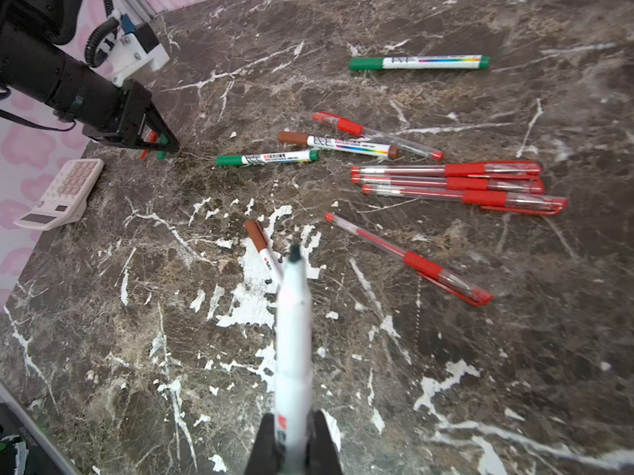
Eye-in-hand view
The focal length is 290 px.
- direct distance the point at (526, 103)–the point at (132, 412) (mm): 477
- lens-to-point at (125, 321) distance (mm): 347
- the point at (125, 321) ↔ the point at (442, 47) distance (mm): 470
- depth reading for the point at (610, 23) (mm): 271
